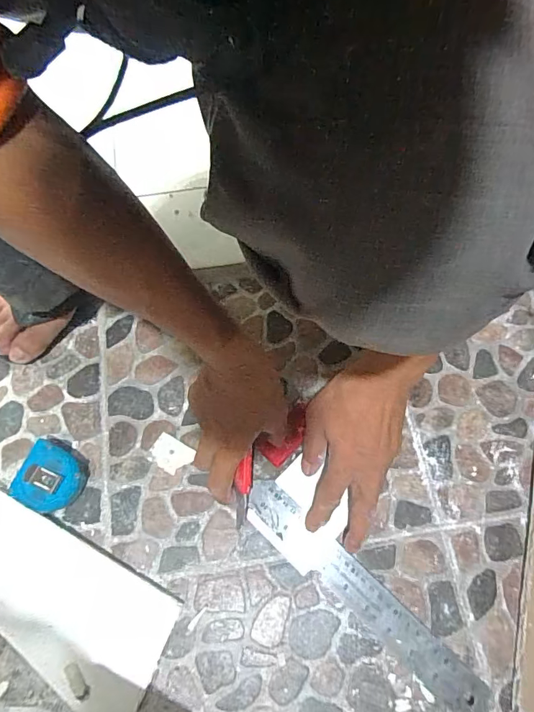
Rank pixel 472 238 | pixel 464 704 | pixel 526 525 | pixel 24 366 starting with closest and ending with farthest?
pixel 472 238, pixel 464 704, pixel 526 525, pixel 24 366

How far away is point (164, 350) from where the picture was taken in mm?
499

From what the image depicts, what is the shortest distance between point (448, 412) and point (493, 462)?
0.07 meters

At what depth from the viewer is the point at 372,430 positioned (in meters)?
0.37

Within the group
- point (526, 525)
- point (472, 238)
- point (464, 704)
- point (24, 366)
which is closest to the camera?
point (472, 238)

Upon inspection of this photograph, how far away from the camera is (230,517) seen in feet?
1.42

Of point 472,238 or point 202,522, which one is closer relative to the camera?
point 472,238

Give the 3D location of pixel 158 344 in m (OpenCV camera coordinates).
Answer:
(-0.127, -0.013, 0.501)

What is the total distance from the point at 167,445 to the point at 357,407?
0.695 ft

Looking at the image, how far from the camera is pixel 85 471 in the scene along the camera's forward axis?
450 millimetres

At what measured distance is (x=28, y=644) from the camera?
37.7 centimetres

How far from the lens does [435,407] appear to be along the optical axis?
47.3 centimetres

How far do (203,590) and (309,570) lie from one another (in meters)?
0.10

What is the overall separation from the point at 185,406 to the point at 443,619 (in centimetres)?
32.7

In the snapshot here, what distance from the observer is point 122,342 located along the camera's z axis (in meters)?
0.51

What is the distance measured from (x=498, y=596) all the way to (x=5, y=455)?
51.7 cm

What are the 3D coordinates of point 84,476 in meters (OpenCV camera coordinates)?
(-0.191, 0.126, 0.447)

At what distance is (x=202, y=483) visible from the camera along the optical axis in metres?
0.45

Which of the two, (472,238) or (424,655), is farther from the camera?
(424,655)

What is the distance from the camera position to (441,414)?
47.1 centimetres

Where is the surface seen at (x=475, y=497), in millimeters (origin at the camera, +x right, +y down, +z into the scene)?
(214, 146, 439)

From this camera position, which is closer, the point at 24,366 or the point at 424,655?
the point at 424,655

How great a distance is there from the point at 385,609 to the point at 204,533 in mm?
184
